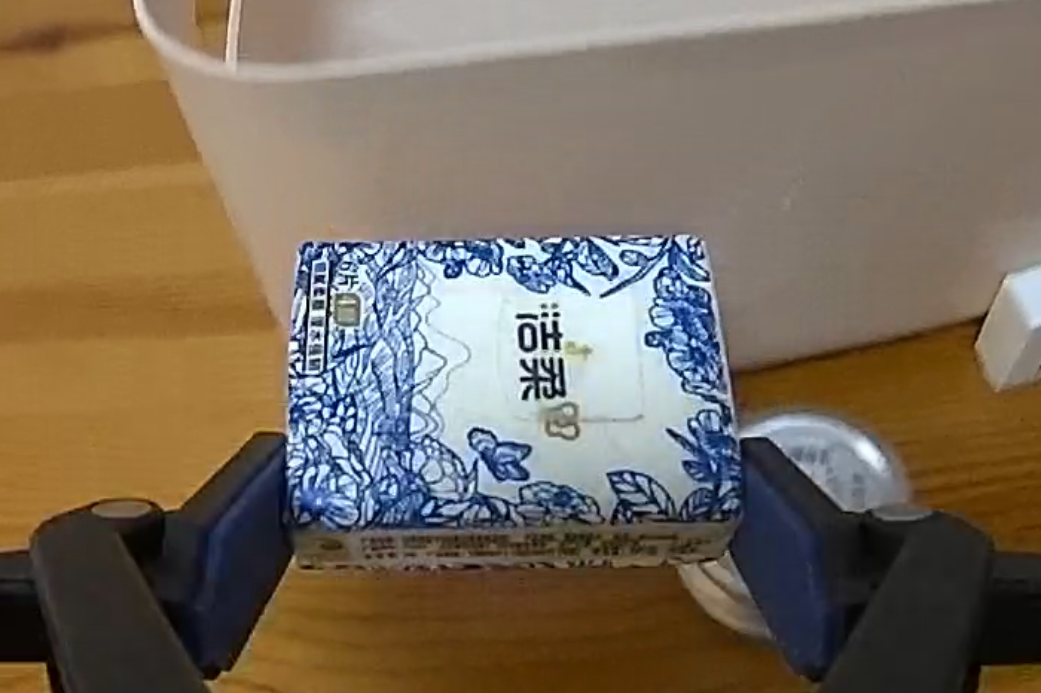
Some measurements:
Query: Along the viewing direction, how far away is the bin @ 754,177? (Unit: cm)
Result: approx. 20.7 centimetres
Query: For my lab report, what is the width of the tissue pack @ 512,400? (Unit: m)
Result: approx. 0.059 metres
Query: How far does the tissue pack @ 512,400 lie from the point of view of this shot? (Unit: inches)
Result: approx. 5.6 inches
